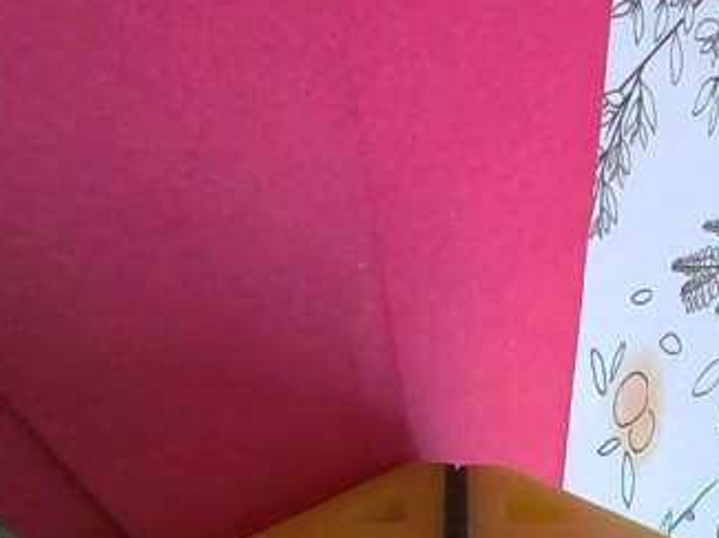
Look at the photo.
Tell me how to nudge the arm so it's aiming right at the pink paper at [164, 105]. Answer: Left: 2.4 cm, up: 4.7 cm.
